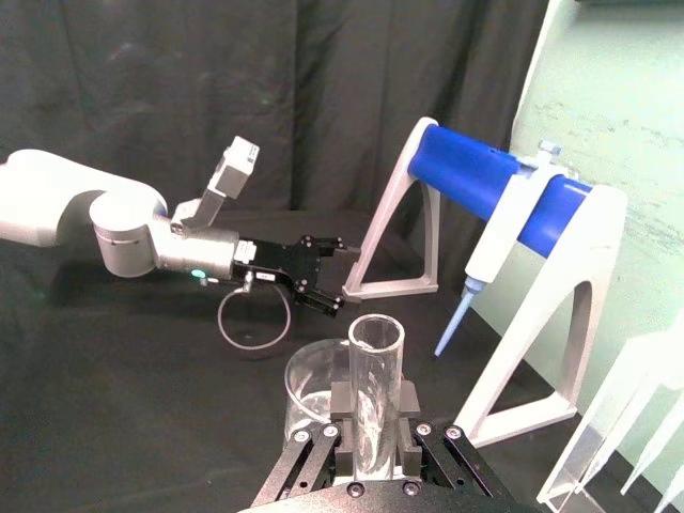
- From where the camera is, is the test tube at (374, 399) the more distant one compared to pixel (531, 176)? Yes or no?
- no
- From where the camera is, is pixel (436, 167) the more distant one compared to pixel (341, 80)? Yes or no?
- no
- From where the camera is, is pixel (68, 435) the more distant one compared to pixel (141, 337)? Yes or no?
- no
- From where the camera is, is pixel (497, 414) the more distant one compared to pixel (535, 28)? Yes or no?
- no
